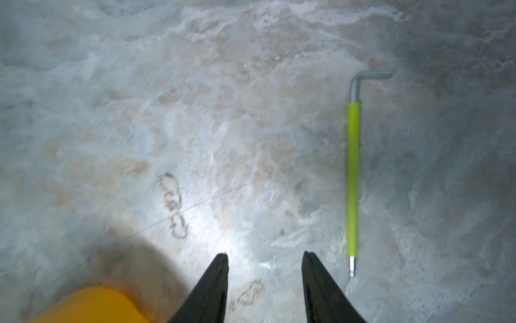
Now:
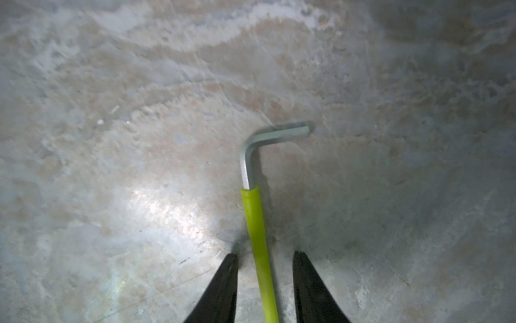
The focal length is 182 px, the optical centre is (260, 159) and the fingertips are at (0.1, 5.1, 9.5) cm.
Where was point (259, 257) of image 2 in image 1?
[351, 153]
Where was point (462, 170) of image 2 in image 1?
[481, 112]
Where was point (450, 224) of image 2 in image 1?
[474, 149]
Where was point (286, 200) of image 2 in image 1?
[371, 117]
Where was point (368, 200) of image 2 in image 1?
[421, 124]
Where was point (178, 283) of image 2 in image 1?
[295, 166]
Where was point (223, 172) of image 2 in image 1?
[337, 95]
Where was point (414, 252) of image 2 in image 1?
[450, 166]
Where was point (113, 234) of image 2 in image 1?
[265, 126]
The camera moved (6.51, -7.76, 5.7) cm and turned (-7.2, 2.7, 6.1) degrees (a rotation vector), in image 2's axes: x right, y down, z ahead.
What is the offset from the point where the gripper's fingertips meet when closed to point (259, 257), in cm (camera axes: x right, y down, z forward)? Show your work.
Same point in image 1: (351, 153)
Lens distortion: small
Corrected for the turn = (351, 153) rotated by (7.2, -2.7, -6.1) degrees = (339, 121)
Parallax in y = 121 - 257 = -136 px
Pixels from centre = 121 - 159 = -38 px
Depth = (focal length × move down - pixels from centre × move ahead) / parallax = (182 × (-7.76) - (-38) × 5.7) / (-136) = (-1412.32 - (-216.6)) / (-136) = -1195.72 / (-136) = 8.8 cm
Right of the camera ≈ -0.1 cm
Down from the camera ≈ 4.4 cm
Offset = (right, down, depth) - fingertips = (-0.1, 4.4, 8.8) - (0.1, 5.1, 9.5) = (-0.2, -0.7, -0.7) cm
Would the fingertips close on that exact spot? yes
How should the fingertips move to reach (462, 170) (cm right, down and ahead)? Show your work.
Same point in image 1: (481, 112)
Lens distortion: small
Corrected for the turn = (481, 112) rotated by (7.2, -2.7, -6.1) degrees = (464, 67)
Parallax in y = 67 - 170 = -103 px
Pixels from centre = 67 - 159 = -92 px
Depth = (focal length × move down - pixels from centre × move ahead) / parallax = (182 × (-7.76) - (-92) × 5.7) / (-103) = (-1412.32 - (-524.4)) / (-103) = -887.92 / (-103) = 8.6 cm
Right of the camera = (x - centre x) × depth / focal length = (462 - 260) × 8.6 / 182 = 9.5 cm
Down from the camera = (y - centre y) × depth / focal length = (170 - 159) × 8.6 / 182 = 0.5 cm
Offset = (right, down, depth) - fingertips = (9.5, 0.5, 8.6) - (0.1, 5.1, 9.5) = (9.4, -4.6, -0.9) cm
Would the fingertips close on that exact spot? no
